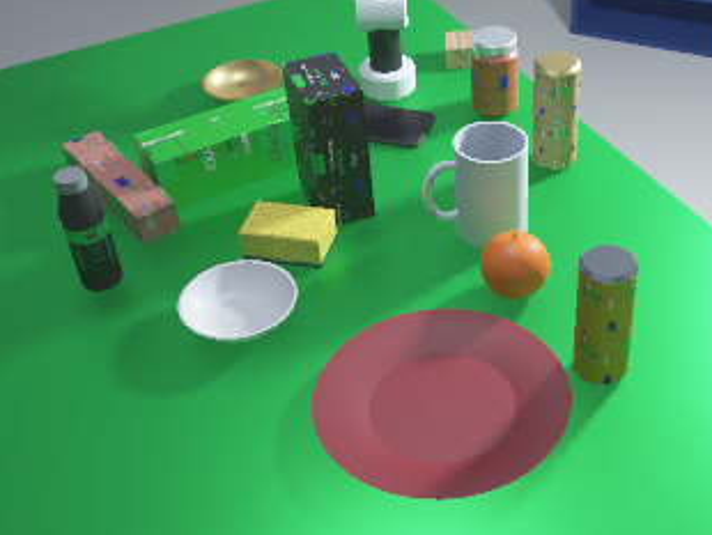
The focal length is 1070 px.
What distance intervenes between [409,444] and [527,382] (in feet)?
0.421

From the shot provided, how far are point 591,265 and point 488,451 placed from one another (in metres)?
0.188

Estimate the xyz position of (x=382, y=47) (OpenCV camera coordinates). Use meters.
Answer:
(0.034, -0.281, 1.382)

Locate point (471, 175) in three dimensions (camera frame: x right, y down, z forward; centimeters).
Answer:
(12.0, -9.6, 111.3)

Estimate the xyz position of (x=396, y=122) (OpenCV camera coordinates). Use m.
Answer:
(0.051, -0.182, 1.362)

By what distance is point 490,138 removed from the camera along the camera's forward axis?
1.165 meters

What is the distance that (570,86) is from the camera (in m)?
1.195

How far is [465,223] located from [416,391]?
0.234 metres

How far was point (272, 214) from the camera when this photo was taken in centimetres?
118.3

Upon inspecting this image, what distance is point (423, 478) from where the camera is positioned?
918 mm

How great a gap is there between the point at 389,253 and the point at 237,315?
0.180 metres

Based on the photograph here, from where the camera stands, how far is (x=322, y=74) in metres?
1.152

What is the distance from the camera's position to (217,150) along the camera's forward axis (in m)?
1.254

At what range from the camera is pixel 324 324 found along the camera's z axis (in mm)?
1097

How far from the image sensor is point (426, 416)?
98.3 cm

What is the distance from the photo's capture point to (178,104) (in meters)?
1.454

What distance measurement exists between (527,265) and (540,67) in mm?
263
